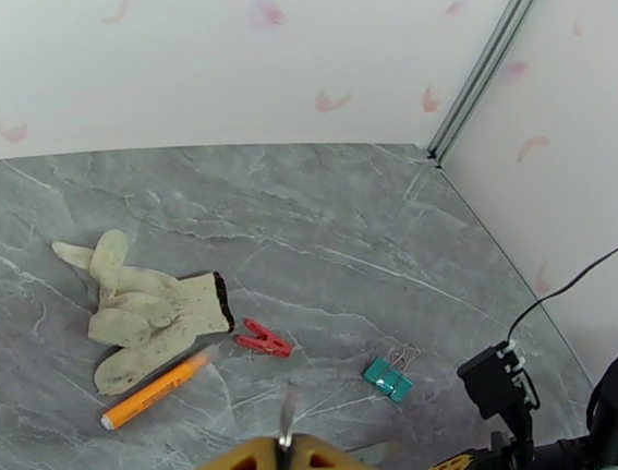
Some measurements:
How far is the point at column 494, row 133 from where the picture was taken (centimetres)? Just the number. 83
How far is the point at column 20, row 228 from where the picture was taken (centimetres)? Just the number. 44
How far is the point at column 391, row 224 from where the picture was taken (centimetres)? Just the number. 68
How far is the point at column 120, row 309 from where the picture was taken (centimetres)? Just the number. 39
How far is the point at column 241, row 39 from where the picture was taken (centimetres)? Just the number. 57
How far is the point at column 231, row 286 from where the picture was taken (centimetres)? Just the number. 50
